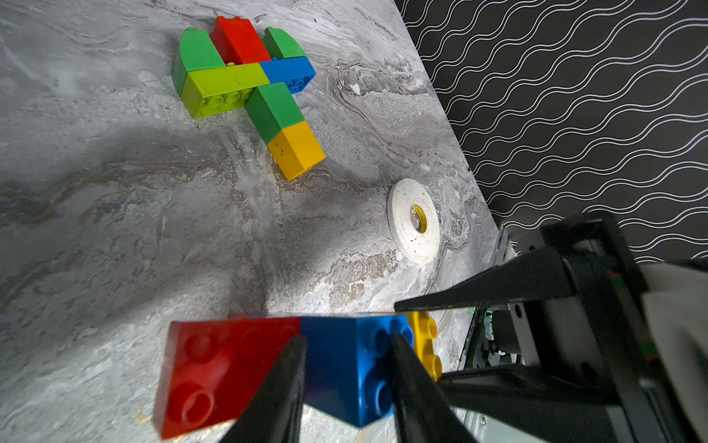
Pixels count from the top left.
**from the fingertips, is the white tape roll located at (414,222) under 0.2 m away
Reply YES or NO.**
NO

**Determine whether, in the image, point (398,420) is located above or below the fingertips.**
below

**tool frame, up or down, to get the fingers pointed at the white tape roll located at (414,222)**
down

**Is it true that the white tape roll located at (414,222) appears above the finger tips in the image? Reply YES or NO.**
YES

